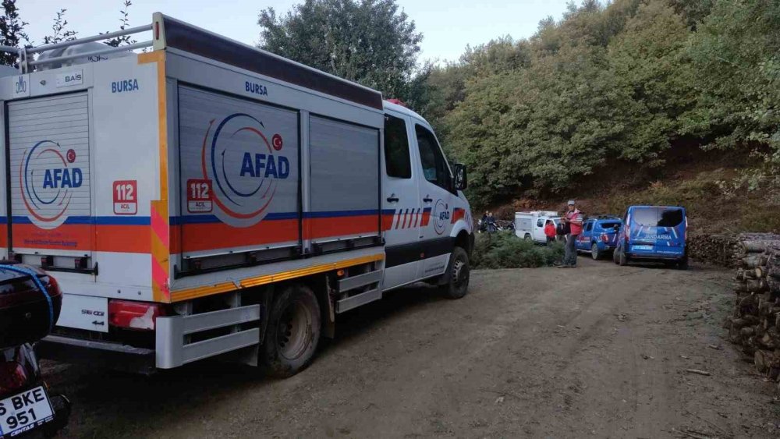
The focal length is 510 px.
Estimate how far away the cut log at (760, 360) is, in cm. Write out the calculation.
Endpoints: (757, 350), (766, 373)
Actual size: about 24.3 cm
Size in the image = sqrt((766 - 757)^2 + (373 - 350)^2) = 25 px
Depth = focal length * actual size / size in the image = 510 * 24.3 / 25 = 495.7 cm
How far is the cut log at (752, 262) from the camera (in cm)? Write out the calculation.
Endpoints: (740, 263), (762, 259)
Actual size: about 26.3 cm
Size in the image = sqrt((762 - 740)^2 + (263 - 259)^2) = 22 px
Depth = focal length * actual size / size in the image = 510 * 26.3 / 22 = 609.7 cm
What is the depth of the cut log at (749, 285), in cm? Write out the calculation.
Endpoints: (734, 287), (769, 287)
Actual size: about 38.3 cm
Size in the image = 769 - 734 = 35 px
Depth = focal length * actual size / size in the image = 510 * 38.3 / 35 = 558.1 cm
